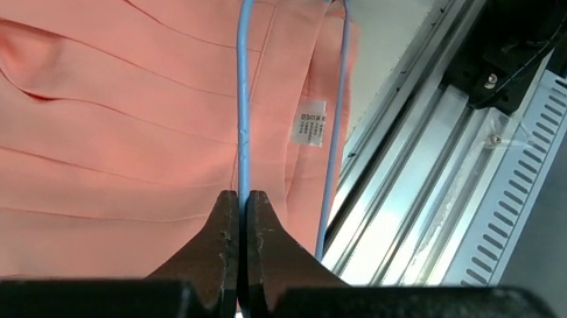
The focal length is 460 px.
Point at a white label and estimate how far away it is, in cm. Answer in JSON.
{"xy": [309, 122], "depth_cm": 37.8}
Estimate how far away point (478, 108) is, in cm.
40.8
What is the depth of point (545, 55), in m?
0.423
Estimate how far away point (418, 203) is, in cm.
37.6
